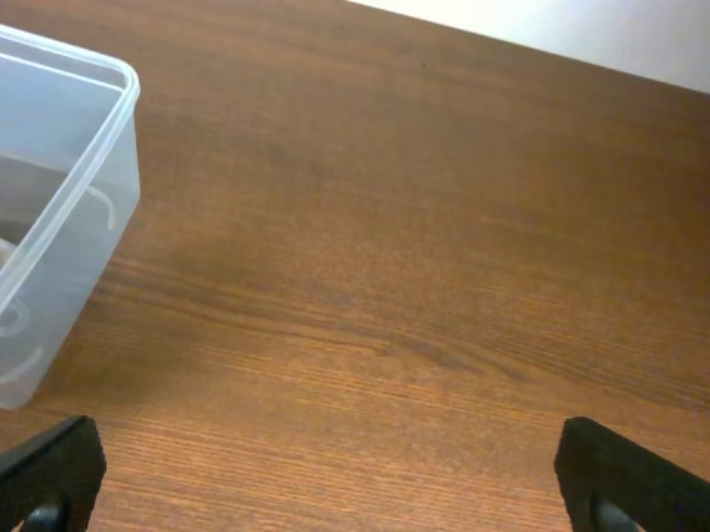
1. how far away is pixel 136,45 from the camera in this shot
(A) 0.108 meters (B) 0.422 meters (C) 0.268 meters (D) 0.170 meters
B
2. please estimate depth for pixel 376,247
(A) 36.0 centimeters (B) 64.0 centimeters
A
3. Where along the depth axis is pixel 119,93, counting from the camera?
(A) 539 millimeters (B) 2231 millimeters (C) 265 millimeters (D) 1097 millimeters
C
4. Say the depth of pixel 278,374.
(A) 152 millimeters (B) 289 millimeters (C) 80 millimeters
B
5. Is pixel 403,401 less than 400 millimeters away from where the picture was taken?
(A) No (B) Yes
B
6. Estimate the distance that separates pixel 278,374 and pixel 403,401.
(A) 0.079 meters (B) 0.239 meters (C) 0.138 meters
A
